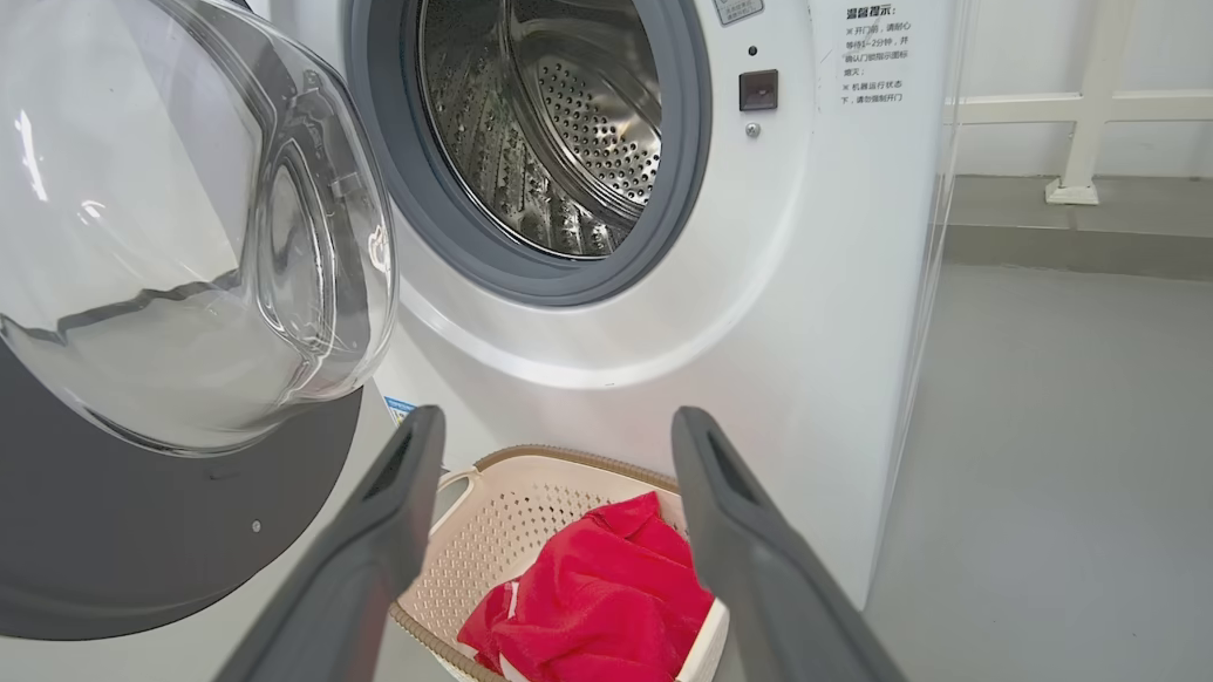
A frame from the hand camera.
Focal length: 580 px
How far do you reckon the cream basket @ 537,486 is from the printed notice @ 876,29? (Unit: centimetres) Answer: 49.7
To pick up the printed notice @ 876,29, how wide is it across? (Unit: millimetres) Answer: 32
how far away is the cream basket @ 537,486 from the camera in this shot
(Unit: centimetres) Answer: 64.3
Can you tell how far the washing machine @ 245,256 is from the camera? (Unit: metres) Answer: 0.319
